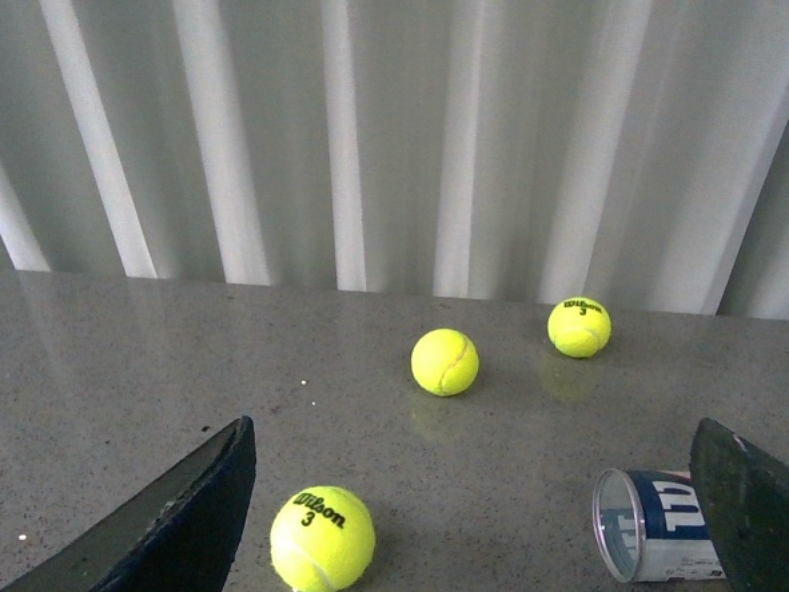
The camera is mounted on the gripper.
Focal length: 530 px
If a tool sits on the right side of the can at (650,531) in the camera's view and pushes it sideways, will the can at (650,531) move away from the gripper?
No
If the yellow ball at (321,535) should be pushed away from the can at (650,531), do the fingers go on its left or right side in the camera image?
Right
Seen from the wrist camera, should the robot steer its gripper left or right to retreat from the yellow ball at (321,535)?
Right
